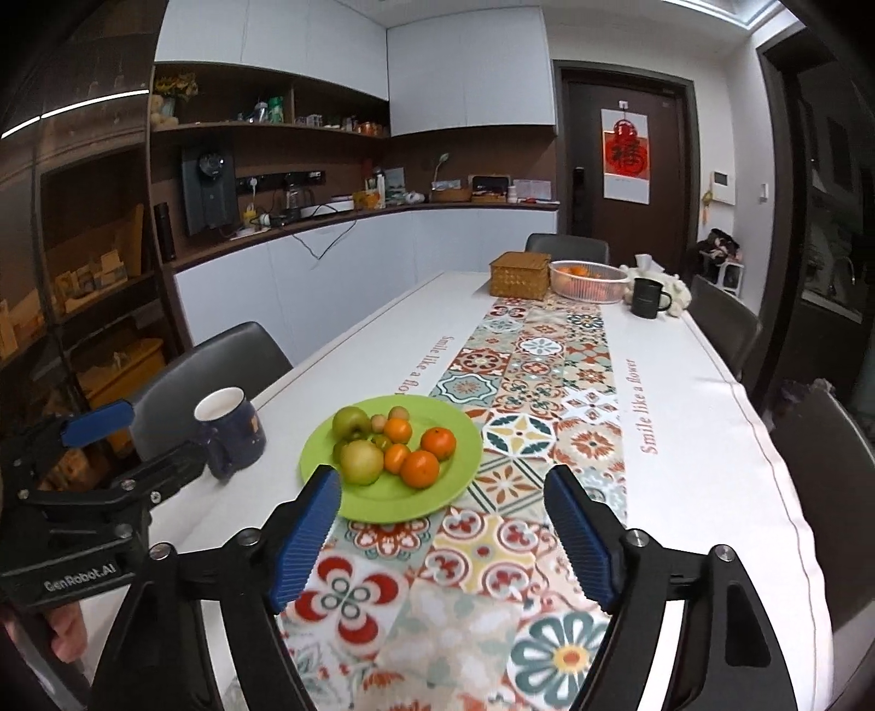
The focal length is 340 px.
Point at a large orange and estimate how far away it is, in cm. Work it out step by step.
Location: (420, 470)
Opposite edges: (411, 487), (429, 452)
Size in pixels = sqrt((429 - 411)^2 + (487 - 452)^2) = 39 px
Physical size ≈ 4.3 cm
Distance from the camera = focal length * physical size / size in pixels = 340 * 4.3 / 39 = 37.5 cm
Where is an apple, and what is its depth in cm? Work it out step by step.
Location: (360, 458)
Opposite edges: (340, 460), (383, 464)
Size in pixels = sqrt((383 - 340)^2 + (464 - 460)^2) = 43 px
Physical size ≈ 4.6 cm
Distance from the camera = focal length * physical size / size in pixels = 340 * 4.6 / 43 = 36.4 cm
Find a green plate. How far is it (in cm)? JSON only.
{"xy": [384, 502], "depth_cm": 33.1}
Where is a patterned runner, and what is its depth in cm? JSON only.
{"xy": [463, 608], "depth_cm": 23.6}
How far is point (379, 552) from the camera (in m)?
0.29
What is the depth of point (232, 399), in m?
0.40
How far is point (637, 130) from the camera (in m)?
1.53
